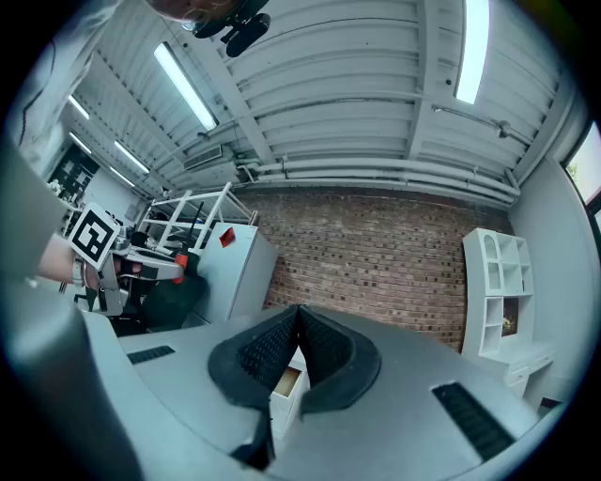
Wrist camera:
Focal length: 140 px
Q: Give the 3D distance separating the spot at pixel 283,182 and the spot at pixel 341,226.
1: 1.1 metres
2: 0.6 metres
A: 1
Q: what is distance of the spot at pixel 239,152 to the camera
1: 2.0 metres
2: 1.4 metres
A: 1
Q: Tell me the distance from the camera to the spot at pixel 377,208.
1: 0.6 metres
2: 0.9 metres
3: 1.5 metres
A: 3
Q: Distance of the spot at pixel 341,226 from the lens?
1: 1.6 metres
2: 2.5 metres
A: 1
